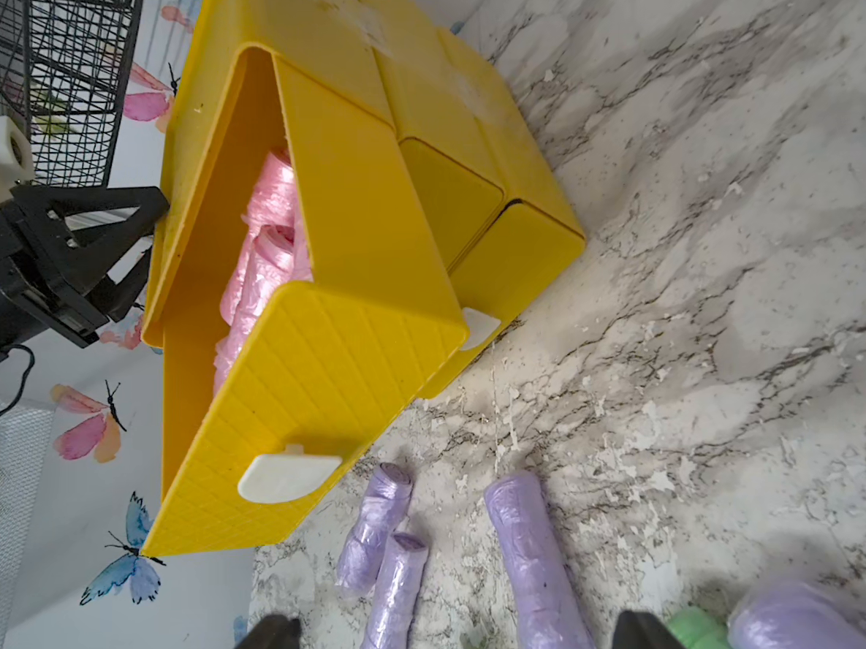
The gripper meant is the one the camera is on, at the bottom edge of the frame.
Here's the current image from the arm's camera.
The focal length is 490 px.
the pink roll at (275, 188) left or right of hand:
Left.
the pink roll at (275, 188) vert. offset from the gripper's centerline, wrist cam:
51 mm up.
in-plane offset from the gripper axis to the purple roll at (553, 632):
58 mm to the right; 148 mm down.
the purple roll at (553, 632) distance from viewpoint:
262 mm.
